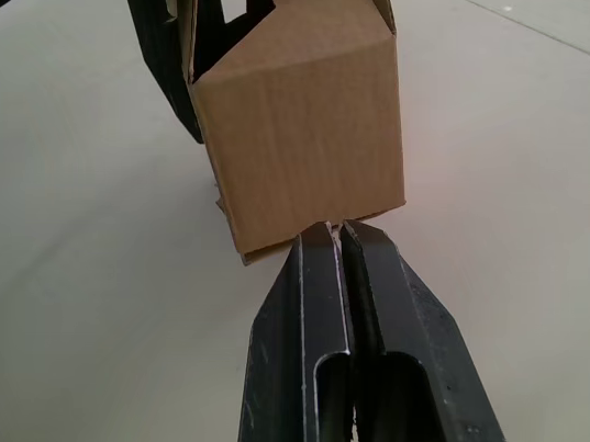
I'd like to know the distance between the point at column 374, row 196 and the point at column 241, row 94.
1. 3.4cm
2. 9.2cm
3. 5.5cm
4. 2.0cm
3
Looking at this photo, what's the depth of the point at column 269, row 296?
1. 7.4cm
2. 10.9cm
1
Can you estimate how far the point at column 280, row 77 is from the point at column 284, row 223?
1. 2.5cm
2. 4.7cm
2
